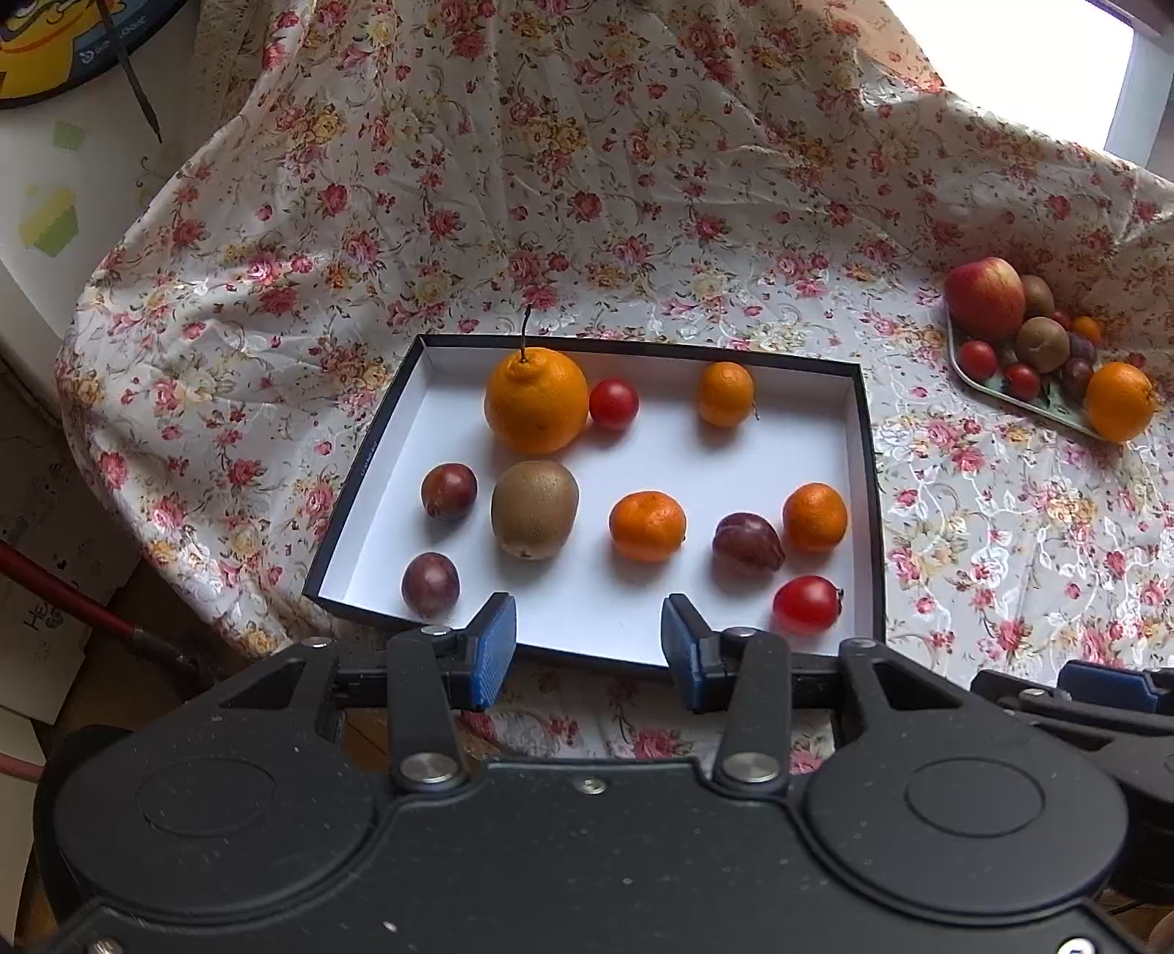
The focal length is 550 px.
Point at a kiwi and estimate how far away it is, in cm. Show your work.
Location: (536, 494)
Edge pixels: (534, 461), (534, 559)
Apparent size = 559 − 461 = 98 px
Real size ≈ 5.7 cm
Distance from the camera = focal length × real size ÷ apparent size = 550 × 5.7 ÷ 98 = 32.0 cm
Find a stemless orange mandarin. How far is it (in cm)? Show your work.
Location: (646, 521)
Edge pixels: (609, 526), (685, 526)
Apparent size = 685 − 609 = 76 px
Real size ≈ 4.3 cm
Distance from the camera = focal length × real size ÷ apparent size = 550 × 4.3 ÷ 76 = 31.1 cm
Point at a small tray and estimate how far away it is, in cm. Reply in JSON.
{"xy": [585, 601], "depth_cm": 31.4}
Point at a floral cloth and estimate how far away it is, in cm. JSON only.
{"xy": [731, 173], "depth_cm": 41.5}
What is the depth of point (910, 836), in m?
0.04
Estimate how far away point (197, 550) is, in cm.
33.2
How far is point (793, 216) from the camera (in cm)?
43.2
